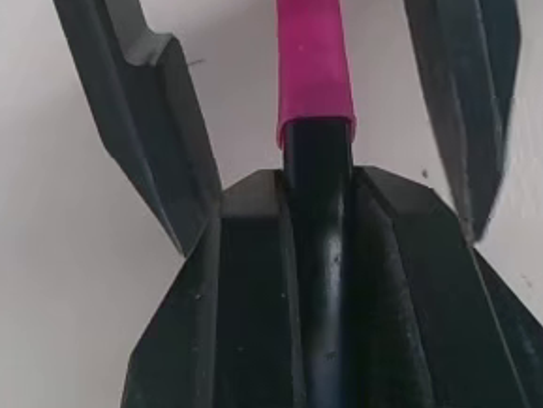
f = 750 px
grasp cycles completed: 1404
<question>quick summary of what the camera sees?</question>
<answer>Dark angular gripper parts surround a black rod with a pink upper section, against a pale, lightly marked surface.</answer>
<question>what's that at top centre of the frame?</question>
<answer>It's a bright pink sleeve or tube-like piece on the end of a black rod.</answer>
<question>Would you say pixel (500, 164) sits under 3 inches away from the camera?</question>
<answer>no</answer>
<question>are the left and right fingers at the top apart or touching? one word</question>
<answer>Apart</answer>
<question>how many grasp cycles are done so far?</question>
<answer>1404 cycles</answer>
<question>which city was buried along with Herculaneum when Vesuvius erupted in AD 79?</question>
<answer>Pompeii</answer>
